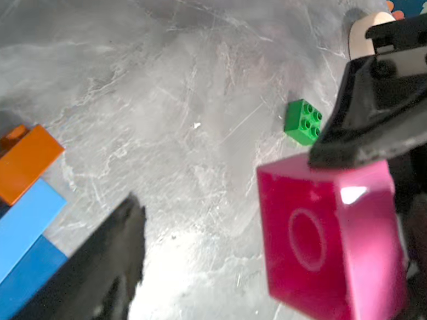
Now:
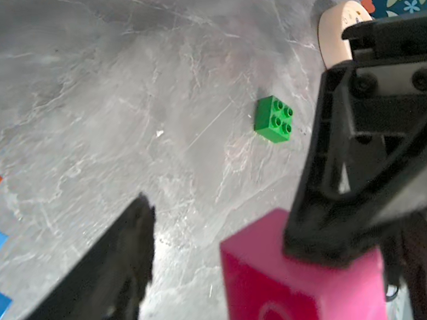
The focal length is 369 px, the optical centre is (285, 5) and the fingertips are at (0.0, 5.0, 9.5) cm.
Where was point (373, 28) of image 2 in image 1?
[393, 25]
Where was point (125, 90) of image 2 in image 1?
[168, 82]
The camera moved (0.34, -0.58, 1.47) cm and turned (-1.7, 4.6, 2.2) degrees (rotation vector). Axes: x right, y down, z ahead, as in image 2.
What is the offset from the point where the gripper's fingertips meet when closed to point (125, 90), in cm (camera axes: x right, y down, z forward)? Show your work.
In image 1: (168, 82)
Lens distortion: small
Without the rotation = (168, 82) rotated by (1.7, -4.6, -2.2) degrees = (138, 78)
Disparity in x = 138 - 125 = 13 px
Pixels from centre = 138 - 285 = -147 px
Depth = (focal length * move right - pixels from centre * move ahead) / disparity = (369 * 0.34 - (-147) * 1.47) / 13 = (125.46 - (-216.09)) / 13 = 341.55 / 13 = 26.3 cm
Right of the camera ~ -11.3 cm
Down from the camera ~ 5.7 cm
Offset = (right, down, depth) - fingertips = (-11.3, 5.7, 26.3) - (0.0, 5.0, 9.5) = (-11.3, 0.7, 16.8) cm
Is that point where the fingertips would close? no
